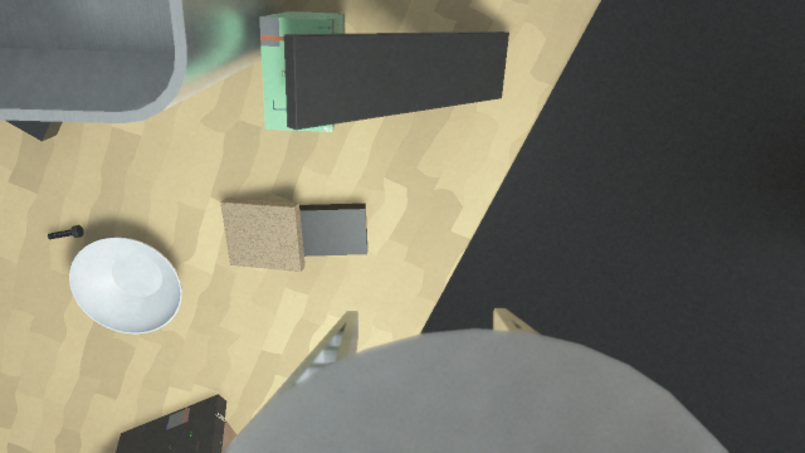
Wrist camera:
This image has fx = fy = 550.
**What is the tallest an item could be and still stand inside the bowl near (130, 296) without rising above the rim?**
24 mm

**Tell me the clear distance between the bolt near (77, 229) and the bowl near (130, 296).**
17 mm

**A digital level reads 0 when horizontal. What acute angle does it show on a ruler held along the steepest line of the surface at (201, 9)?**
90 degrees

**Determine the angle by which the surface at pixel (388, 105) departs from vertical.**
46 degrees

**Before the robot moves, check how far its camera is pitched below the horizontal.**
67 degrees

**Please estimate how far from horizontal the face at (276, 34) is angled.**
0 degrees

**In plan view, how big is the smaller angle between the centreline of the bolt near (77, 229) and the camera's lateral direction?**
10 degrees

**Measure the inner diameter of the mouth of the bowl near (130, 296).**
96 mm

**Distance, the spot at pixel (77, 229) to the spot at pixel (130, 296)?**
79 mm

